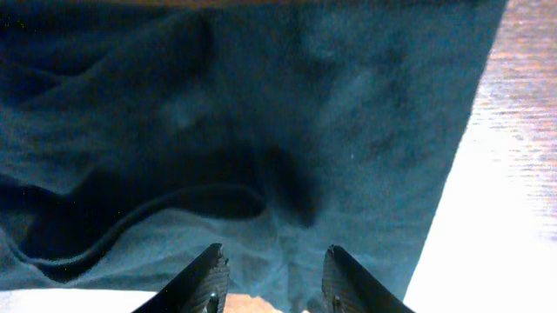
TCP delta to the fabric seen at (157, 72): 38 millimetres to the left, 58 millimetres up, 22 millimetres forward.
